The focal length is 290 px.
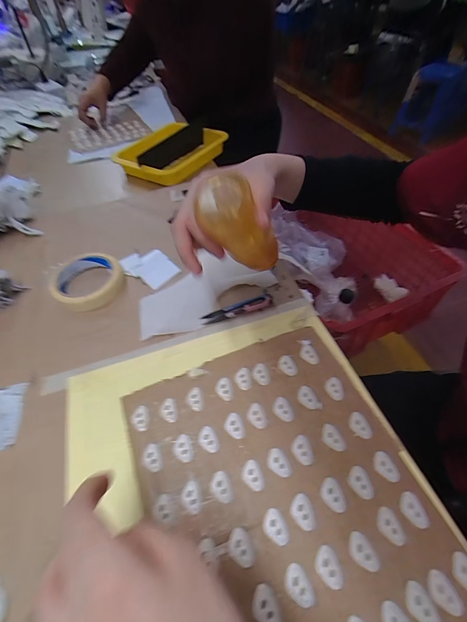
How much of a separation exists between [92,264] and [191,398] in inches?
10.76

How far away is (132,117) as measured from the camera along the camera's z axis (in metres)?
0.946

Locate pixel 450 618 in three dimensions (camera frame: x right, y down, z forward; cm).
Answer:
(15.7, 22.3, 21.3)

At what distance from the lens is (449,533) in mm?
243

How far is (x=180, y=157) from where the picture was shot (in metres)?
0.735

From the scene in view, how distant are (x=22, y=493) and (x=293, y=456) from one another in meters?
0.258

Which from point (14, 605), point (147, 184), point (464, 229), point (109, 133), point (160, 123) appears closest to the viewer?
point (14, 605)

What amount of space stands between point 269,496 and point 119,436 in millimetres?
158

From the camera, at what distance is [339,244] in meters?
0.960

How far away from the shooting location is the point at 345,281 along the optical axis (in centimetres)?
84.5

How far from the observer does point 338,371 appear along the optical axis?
337mm

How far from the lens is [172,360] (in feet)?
1.163

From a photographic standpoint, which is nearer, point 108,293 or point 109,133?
point 108,293

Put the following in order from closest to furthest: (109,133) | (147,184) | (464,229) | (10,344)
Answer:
(464,229) → (10,344) → (147,184) → (109,133)

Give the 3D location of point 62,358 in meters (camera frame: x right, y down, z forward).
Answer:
(-0.211, 0.058, 0.362)

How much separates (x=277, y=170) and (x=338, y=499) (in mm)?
318

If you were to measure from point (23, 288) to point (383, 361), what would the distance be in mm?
1161

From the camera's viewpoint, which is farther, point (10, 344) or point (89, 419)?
point (10, 344)

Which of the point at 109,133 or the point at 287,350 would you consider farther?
the point at 109,133

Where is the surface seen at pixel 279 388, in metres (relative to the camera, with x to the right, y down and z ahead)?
(0.051, 0.086, 0.324)

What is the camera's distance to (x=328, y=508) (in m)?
0.256

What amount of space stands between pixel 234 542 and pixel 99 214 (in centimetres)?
54.5

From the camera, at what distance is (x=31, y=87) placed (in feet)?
3.611
